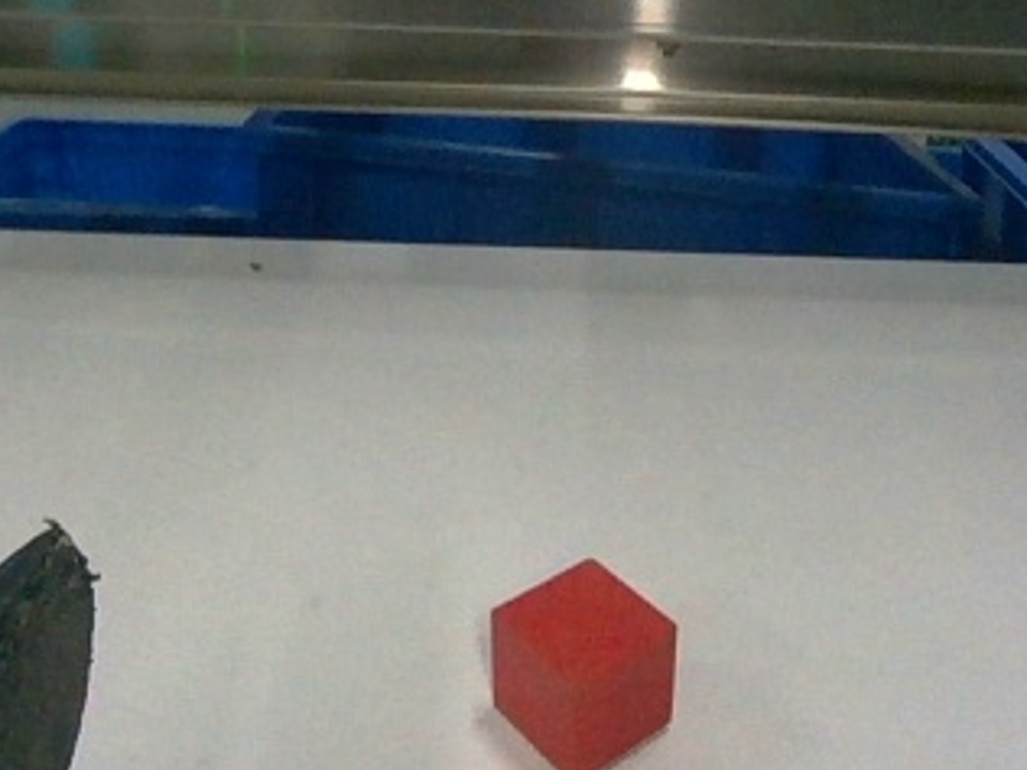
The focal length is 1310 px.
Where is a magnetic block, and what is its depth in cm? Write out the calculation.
Position in the image: (580, 670)
Edge pixels: (514, 595), (654, 735)
Apparent size = sqrt((654 - 514)^2 + (735 - 595)^2) = 198 px
True size: about 5.2 cm
Distance = focal length * true size / apparent size = 1310 * 5.2 / 198 = 34.4 cm
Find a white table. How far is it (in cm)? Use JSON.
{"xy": [914, 430], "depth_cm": 47.5}
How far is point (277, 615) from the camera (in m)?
0.380
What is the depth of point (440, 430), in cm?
46.1
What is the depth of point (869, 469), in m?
0.453
